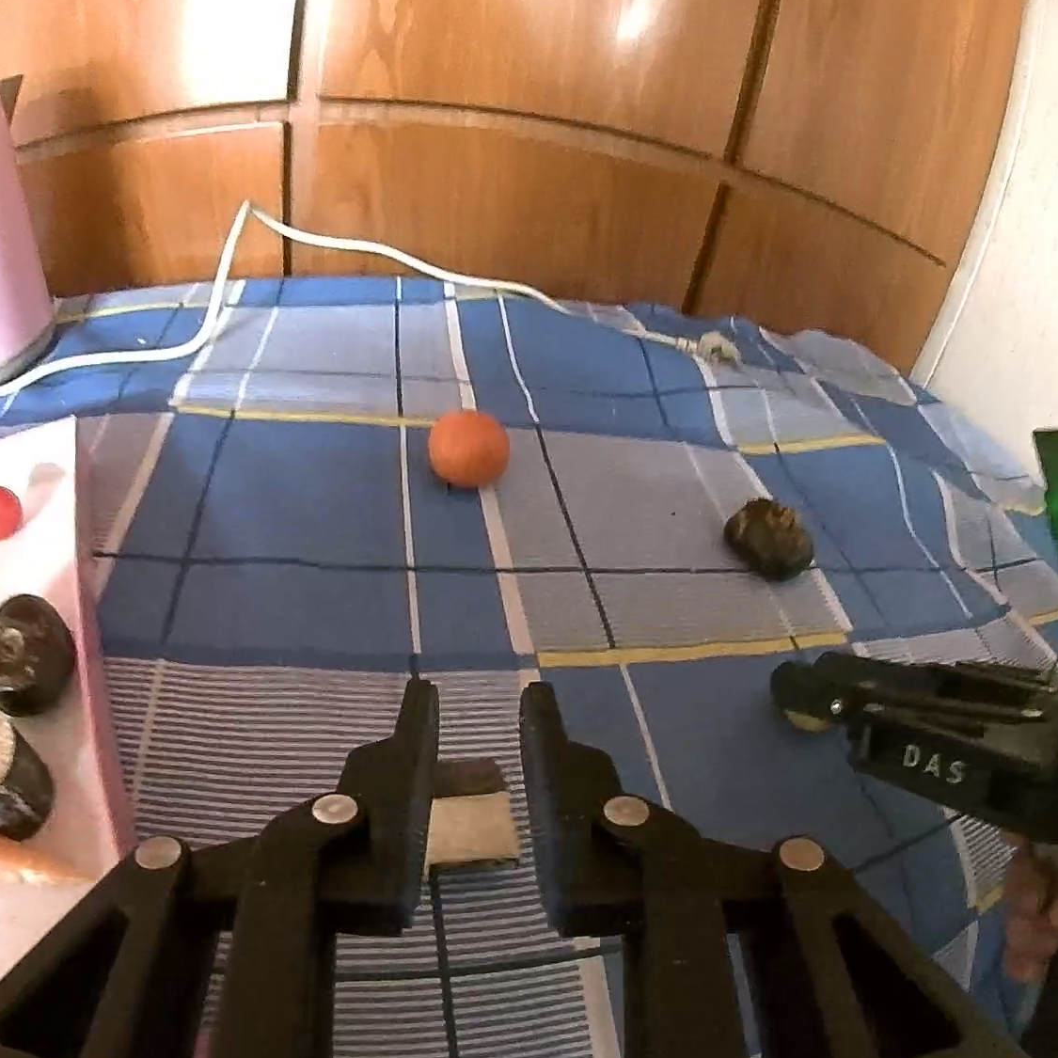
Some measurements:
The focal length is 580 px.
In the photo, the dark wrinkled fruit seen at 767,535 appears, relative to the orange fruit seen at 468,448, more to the right.
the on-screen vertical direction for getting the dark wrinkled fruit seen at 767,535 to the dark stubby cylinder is down
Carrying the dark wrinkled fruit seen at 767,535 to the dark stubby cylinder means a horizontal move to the left in the frame.
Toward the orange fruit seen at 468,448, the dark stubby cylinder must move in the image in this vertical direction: up.
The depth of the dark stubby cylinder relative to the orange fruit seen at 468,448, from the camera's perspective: closer.
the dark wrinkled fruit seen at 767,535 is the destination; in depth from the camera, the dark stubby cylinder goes farther
